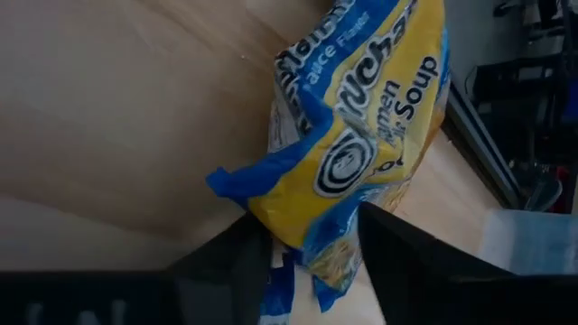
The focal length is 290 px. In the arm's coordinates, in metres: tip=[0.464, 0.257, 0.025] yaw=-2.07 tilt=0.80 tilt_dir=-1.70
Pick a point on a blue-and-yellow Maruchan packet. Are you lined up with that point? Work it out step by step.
Blue-and-yellow Maruchan packet: pixel (352, 153)
Where the gripper would land, going straight down: (318, 216)
Gap right in the picture: about -0.015 m (measured parallel to the ground, though from here the point appears right of the landing spot)
Gap up in the picture: about 0.025 m
Picture right, in the arm's axes = (cos(yaw), sin(yaw)) = (cos(-2.07), sin(-2.07)) = (-0.479, -0.878)
Picture up, in the arm's axes = (-sin(yaw), cos(yaw)) = (0.878, -0.479)
Move = gap right * picture right + gap up * picture up = -0.015 * (-0.479, -0.878) + 0.025 * (0.878, -0.479) = (0.029, 0.001) m
Target = tip + move = (0.464, 0.257) + (0.029, 0.001) = (0.493, 0.258) m
Length of the move = sqrt(0.029^2 + 0.001^2) = 0.029 m
Lined up (within 0.02 m)? 0.029 >= 0.02, so no
